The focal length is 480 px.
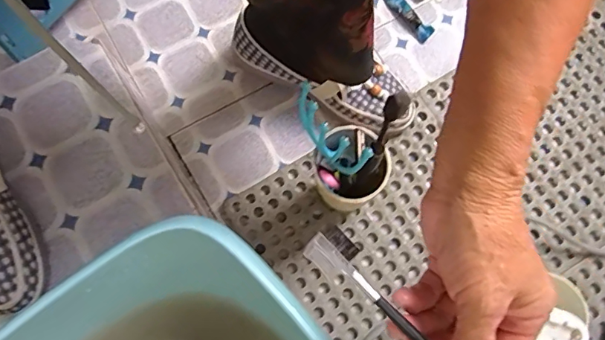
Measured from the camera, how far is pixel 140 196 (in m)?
0.492

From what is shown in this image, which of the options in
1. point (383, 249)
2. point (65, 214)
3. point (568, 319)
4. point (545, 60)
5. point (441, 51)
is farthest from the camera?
point (441, 51)

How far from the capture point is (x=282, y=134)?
0.624 metres

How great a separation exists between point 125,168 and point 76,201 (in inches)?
2.31

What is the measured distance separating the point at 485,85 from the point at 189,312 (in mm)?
313

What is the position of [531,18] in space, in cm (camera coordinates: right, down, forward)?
(11.8, -7.8, 24.1)

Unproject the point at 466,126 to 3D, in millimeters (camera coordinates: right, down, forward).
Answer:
(93, -24, 266)

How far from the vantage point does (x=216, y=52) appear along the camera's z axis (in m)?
0.663

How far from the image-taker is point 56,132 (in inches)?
20.37

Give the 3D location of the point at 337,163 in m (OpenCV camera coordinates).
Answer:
(0.035, -0.006, 0.458)

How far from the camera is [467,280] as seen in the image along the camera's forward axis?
9.96 inches

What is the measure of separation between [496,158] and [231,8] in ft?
1.727

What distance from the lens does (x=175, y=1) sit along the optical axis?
68.9 centimetres

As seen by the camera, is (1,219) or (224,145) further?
(224,145)

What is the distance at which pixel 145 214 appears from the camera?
0.488 m

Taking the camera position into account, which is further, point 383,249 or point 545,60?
point 383,249

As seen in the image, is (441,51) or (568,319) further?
(441,51)

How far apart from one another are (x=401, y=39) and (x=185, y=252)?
0.431 meters

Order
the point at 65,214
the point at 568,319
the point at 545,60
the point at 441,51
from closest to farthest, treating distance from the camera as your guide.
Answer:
the point at 545,60
the point at 568,319
the point at 65,214
the point at 441,51

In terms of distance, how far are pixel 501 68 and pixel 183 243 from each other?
277mm

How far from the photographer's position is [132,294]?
41.8 centimetres

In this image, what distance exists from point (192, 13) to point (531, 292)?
58.2 cm

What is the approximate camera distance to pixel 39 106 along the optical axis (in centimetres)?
52.6
